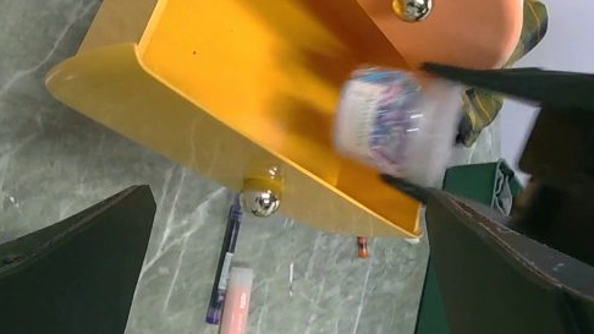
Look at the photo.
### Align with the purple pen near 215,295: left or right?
Left

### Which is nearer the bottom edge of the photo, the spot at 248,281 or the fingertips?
The spot at 248,281

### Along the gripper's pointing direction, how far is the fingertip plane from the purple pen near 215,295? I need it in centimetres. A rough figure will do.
7cm

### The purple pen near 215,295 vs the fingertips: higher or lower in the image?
Lower

